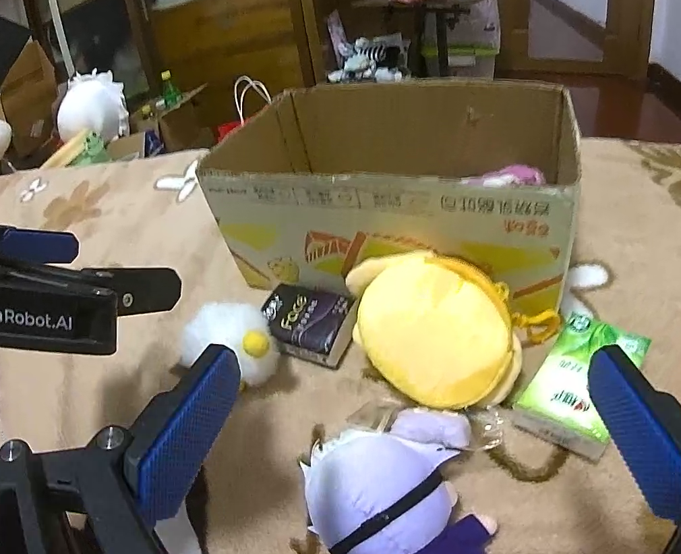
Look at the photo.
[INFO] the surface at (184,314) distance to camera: 13.0 in
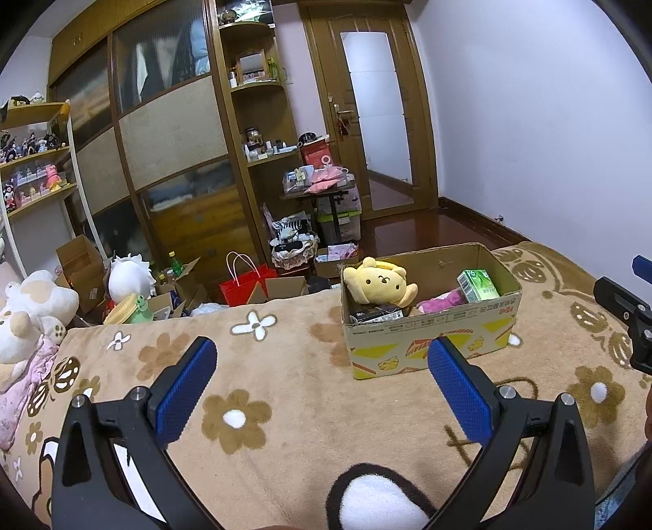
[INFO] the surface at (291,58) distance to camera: 55.0 in
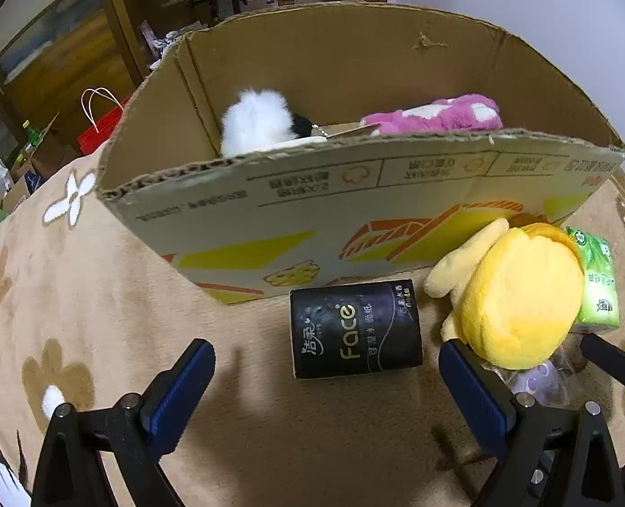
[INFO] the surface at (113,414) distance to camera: 2.1 in
